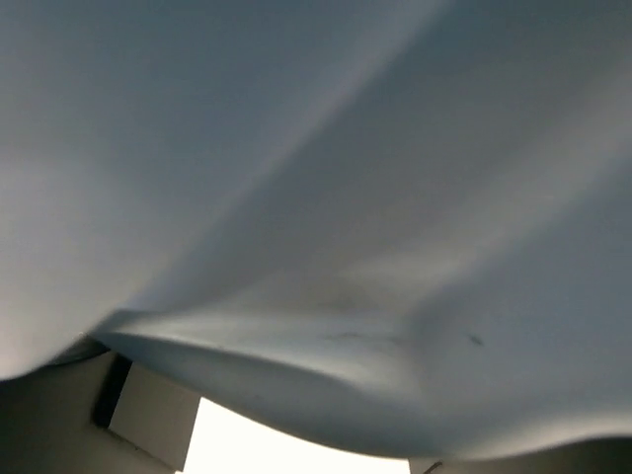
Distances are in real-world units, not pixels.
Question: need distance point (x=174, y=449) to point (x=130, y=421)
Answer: approximately 0.030 m

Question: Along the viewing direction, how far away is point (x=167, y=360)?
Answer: approximately 0.113 m

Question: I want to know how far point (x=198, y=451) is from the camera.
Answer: approximately 0.196 m

